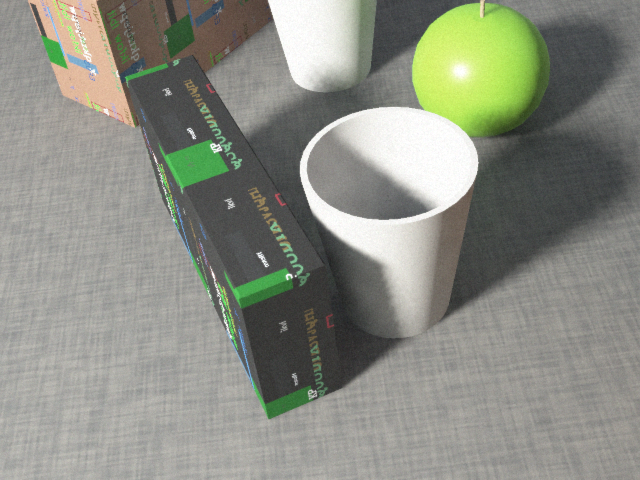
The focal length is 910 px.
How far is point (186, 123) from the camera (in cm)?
43.9
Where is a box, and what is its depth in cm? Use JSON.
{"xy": [239, 237], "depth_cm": 38.2}
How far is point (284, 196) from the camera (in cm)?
52.6
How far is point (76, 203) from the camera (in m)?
0.54
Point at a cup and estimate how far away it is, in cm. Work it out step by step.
Location: (391, 183)
Opposite edges: (370, 109), (439, 318)
Span in pixels = √((439 - 370)² + (318 - 109)²) = 220 px
Actual span ≈ 10.8 cm
Distance = focal length · actual span / span in pixels = 910 · 10.8 / 220 = 44.7 cm
